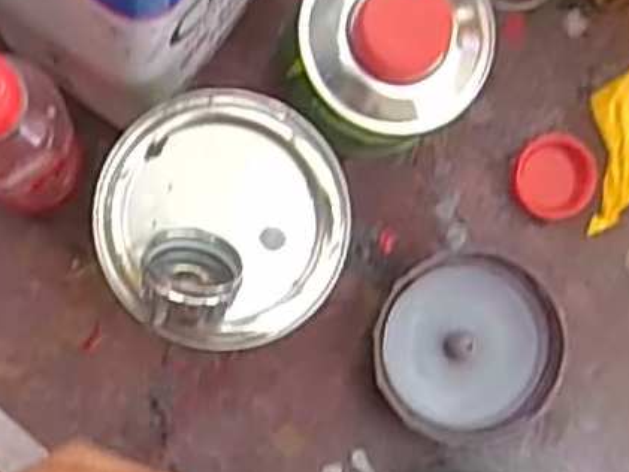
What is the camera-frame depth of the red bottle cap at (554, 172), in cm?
55.4
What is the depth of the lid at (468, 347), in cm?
54.2
